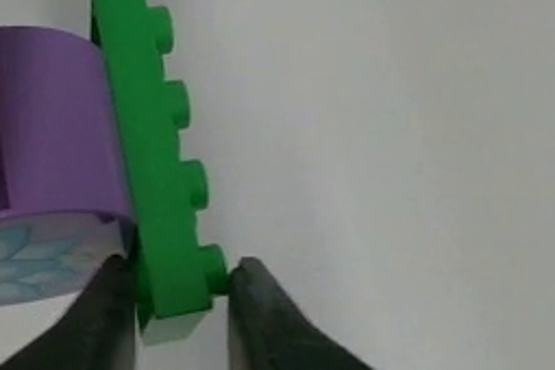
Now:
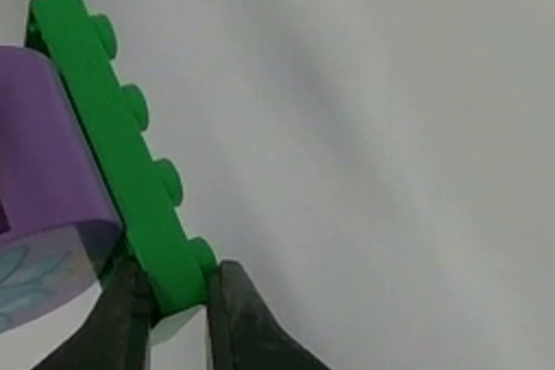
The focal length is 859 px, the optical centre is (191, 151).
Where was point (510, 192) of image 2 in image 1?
[508, 305]
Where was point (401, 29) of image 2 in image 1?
[442, 126]
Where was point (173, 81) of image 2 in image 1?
[218, 117]
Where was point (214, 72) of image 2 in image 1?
[259, 119]
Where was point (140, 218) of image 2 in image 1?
moved
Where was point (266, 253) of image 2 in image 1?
hidden
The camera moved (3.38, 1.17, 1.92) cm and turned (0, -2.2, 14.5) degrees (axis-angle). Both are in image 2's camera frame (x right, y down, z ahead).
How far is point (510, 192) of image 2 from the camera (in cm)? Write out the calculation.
Match in image 1: (508, 305)
Lens distortion: small
With the camera's turn undone = (508, 305) rotated by (0, 2.2, -14.5) degrees = (575, 218)
Parallax in x = 575 − 510 = 65 px
Pixels from centre = 575 − 191 = 384 px
Depth = (focal length × move right − pixels from centre × move ahead) ÷ parallax = (859 × 3.38 − 384 × 1.92) ÷ 65 = (2903.42 − 737.28) ÷ 65 = 2166.14 ÷ 65 = 33.3 cm
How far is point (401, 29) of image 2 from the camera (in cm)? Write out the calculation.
Match in image 1: (442, 126)
Lens distortion: small
With the camera's turn undone = (442, 126) rotated by (0, 2.2, -14.5) degrees = (463, 59)
Parallax in x = 463 − 401 = 62 px
Pixels from centre = 463 − 191 = 272 px
Depth = (focal length × move right − pixels from centre × move ahead) ÷ parallax = (859 × 3.38 − 272 × 1.92) ÷ 62 = (2903.42 − 522.24) ÷ 62 = 2381.18 ÷ 62 = 38.4 cm
